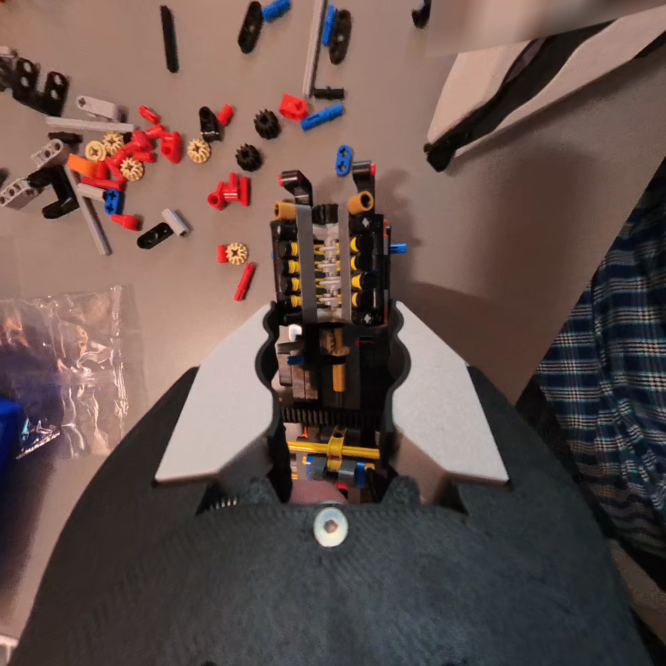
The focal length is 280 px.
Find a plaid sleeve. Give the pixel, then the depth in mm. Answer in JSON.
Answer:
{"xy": [612, 360], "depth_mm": 186}

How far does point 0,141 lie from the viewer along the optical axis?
0.173m

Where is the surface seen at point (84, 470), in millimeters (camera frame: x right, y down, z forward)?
(-174, 96, 196)

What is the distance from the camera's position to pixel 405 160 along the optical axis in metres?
0.156

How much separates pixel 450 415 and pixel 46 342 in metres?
0.244

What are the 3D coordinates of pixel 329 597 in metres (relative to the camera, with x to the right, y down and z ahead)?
(-0.001, 0.039, 0.041)

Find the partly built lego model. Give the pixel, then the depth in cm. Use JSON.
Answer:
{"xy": [330, 263], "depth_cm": 13.8}

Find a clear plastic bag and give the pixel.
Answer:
[68, 360]

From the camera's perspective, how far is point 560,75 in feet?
0.334

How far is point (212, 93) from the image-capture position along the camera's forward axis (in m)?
0.160

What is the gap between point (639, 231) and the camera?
16.6 cm

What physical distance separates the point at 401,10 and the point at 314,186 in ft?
0.322

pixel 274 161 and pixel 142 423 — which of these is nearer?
pixel 142 423

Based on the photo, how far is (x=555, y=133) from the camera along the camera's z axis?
14.7 cm

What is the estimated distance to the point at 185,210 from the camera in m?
0.169

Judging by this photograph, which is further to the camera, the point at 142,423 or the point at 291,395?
the point at 291,395

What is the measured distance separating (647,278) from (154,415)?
0.253 meters

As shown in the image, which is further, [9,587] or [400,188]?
[9,587]

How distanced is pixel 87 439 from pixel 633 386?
34.7 cm

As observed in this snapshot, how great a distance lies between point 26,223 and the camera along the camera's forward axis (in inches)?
7.03
